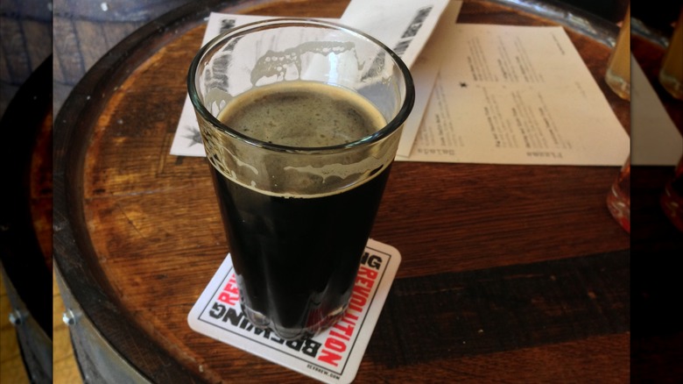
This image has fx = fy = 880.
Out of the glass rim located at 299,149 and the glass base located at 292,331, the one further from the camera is the glass base.
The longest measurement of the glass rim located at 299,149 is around 4 inches.
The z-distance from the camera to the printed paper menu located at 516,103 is 24 inches.
